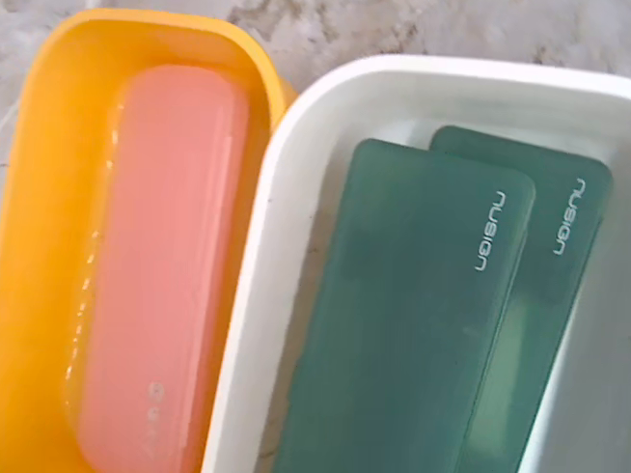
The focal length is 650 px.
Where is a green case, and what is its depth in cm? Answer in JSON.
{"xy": [419, 272], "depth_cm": 24.5}
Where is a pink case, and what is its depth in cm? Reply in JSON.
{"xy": [149, 376], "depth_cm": 35.2}
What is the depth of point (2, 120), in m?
0.455
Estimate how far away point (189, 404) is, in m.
0.336
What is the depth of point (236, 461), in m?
0.279
